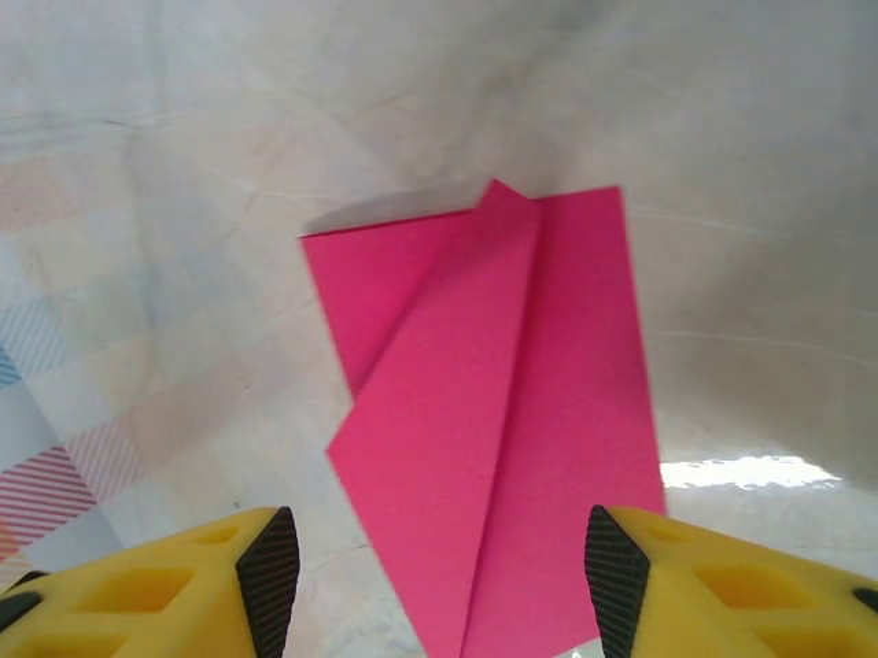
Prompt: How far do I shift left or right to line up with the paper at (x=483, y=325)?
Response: 0.4in right

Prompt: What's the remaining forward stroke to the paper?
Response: 1.6in

